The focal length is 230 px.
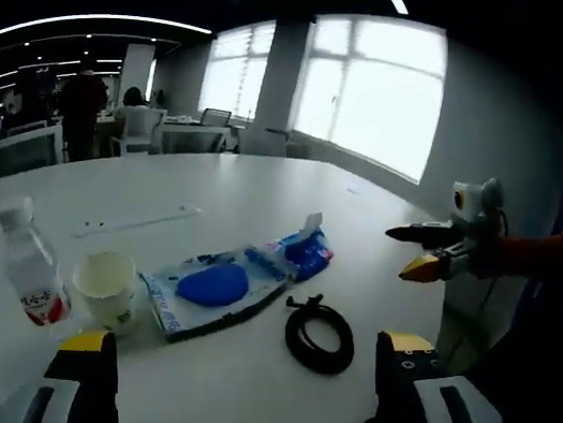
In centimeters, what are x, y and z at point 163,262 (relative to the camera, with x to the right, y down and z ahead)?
(-19.3, 8.2, 33.3)

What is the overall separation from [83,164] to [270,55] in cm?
337.5

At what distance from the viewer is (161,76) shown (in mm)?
5138

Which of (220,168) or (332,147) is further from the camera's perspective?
(332,147)

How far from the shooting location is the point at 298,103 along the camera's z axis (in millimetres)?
2951

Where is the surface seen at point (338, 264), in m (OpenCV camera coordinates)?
(0.122, 0.110, 0.465)

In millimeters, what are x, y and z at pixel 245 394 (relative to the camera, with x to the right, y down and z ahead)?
(-33, 192, 182)

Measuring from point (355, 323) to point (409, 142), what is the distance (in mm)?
2249

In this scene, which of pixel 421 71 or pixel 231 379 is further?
pixel 421 71

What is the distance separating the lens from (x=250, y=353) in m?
0.233

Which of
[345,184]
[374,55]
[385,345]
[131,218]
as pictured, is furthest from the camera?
[374,55]

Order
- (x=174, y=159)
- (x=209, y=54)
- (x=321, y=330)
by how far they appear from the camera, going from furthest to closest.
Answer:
(x=209, y=54)
(x=174, y=159)
(x=321, y=330)

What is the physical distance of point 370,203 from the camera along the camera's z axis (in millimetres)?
997

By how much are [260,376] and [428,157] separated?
7.554 ft

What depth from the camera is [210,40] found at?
3904 millimetres

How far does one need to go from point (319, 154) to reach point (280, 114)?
90.5 centimetres

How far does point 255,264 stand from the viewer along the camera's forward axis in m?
0.377

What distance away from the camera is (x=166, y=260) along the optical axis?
0.339 meters

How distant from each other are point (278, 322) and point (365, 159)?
2.372 m

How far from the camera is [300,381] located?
21.2 cm

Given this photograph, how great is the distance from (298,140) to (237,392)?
3022 mm

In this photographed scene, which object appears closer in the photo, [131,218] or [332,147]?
[131,218]

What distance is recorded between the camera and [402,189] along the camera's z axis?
81.57 inches
